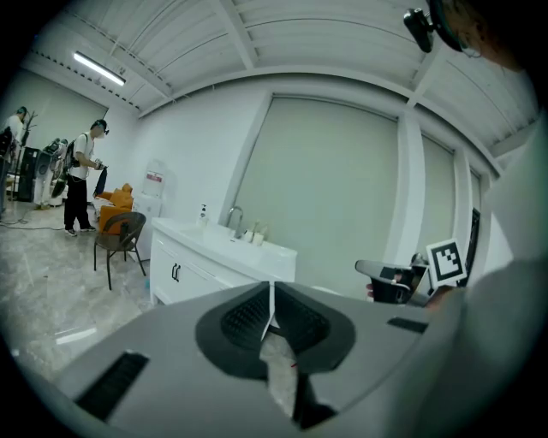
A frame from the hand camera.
> Which object lies further away from the lens, pixel (271, 161) or pixel (361, 231)?
pixel (271, 161)
> Could you tell me how far apart the cups located at (249, 236) and pixel (318, 237) really are (inches)?
23.8
> How far does the camera sit from the cups located at (249, 236) (inches)?
39.4
